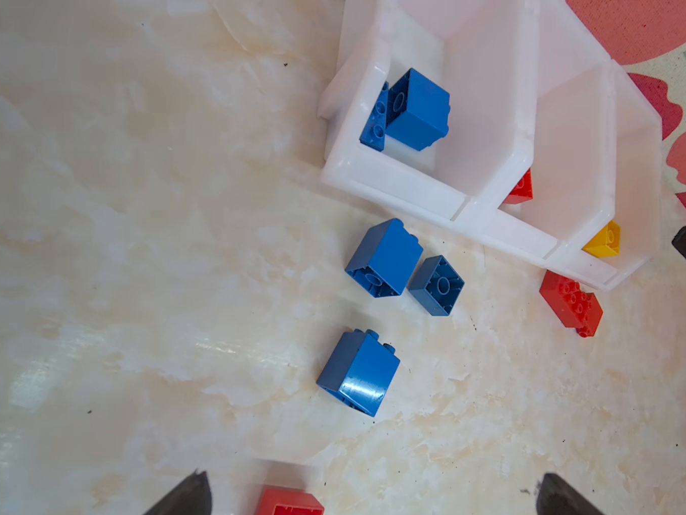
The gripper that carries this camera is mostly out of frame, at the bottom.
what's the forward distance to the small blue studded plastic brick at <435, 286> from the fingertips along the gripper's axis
Estimated 169 millimeters.
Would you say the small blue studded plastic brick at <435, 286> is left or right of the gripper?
For the small blue studded plastic brick at <435, 286>, it's right.
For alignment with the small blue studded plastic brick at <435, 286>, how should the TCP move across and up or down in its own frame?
To line the gripper up with the small blue studded plastic brick at <435, 286> in its own frame, it should move 46 millimeters right and 21 millimeters down.
